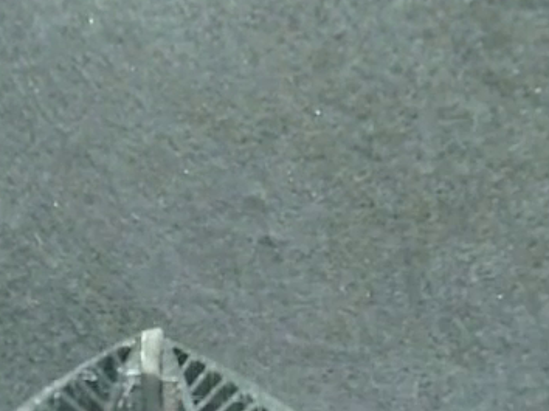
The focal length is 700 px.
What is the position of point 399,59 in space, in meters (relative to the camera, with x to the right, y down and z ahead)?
(0.025, -0.030, 0.149)

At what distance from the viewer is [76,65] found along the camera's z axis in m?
0.15

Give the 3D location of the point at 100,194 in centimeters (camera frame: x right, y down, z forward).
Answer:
(-3.7, -0.2, 14.6)

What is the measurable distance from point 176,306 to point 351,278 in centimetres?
3.6

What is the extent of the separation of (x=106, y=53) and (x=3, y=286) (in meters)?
0.05

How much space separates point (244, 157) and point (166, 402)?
54mm

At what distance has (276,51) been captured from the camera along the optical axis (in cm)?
15.0

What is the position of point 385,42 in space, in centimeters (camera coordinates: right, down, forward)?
(2.3, -3.3, 14.9)

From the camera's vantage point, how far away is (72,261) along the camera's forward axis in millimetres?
145

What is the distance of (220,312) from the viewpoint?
0.467ft

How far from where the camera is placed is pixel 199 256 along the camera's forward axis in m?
0.14

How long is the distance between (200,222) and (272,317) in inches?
0.96

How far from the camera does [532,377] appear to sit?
0.14 metres

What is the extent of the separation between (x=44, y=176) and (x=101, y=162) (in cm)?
1.3

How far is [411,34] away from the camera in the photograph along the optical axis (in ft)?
0.49

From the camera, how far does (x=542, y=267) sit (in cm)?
14.2

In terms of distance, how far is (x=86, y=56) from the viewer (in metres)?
0.15

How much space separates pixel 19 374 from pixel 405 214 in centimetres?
8.6
